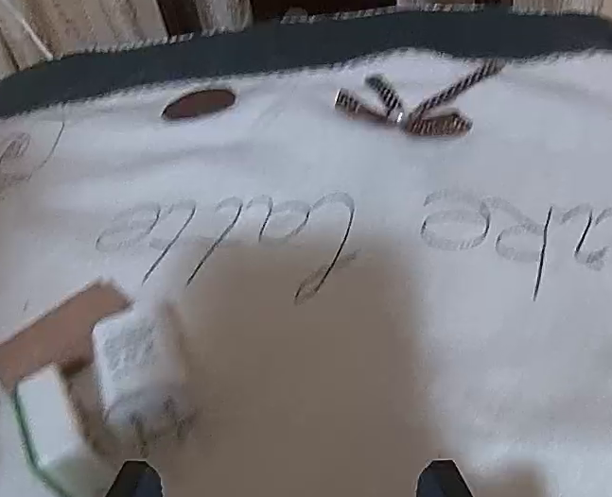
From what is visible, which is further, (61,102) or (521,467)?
(61,102)

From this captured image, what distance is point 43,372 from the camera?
17.8 centimetres

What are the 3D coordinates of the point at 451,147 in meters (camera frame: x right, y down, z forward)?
(0.069, -0.049, 0.269)

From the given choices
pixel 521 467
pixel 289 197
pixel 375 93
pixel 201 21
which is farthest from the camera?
pixel 201 21

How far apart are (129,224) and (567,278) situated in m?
0.20

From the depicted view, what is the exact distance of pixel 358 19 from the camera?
0.41 metres

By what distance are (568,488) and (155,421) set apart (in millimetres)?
129

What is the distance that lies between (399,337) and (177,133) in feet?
0.67

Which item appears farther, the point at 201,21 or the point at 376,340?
the point at 201,21

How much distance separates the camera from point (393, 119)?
0.980ft

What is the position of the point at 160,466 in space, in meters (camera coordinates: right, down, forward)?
(-0.047, 0.069, 0.174)

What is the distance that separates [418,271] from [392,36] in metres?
0.23

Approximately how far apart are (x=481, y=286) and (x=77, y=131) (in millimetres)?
298

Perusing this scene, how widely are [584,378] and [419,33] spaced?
0.925 feet

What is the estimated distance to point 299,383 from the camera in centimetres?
18.8

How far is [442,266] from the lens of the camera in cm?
21.4

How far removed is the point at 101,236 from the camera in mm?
278

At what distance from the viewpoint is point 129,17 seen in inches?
26.16

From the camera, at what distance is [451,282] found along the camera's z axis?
0.21 meters

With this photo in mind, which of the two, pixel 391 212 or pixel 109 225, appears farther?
pixel 109 225

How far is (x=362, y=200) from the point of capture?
253 mm

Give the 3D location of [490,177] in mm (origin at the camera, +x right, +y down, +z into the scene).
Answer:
(81, -33, 248)

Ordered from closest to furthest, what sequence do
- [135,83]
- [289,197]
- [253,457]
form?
[253,457] < [289,197] < [135,83]
